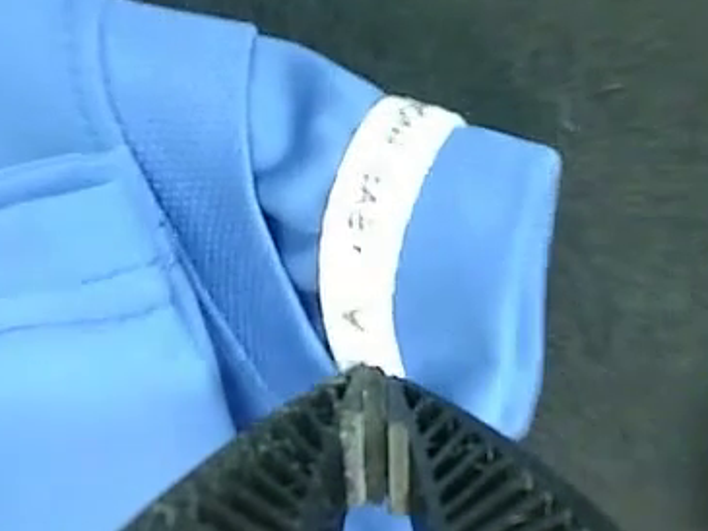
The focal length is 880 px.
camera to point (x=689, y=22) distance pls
14.6 cm.

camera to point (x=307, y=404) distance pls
12.1 cm.

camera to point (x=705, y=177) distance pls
15.3 cm.

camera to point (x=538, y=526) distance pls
9.6 cm.

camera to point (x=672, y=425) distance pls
16.6 cm.

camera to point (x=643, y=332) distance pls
16.1 cm.

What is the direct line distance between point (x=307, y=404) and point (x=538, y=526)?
3.8 cm.

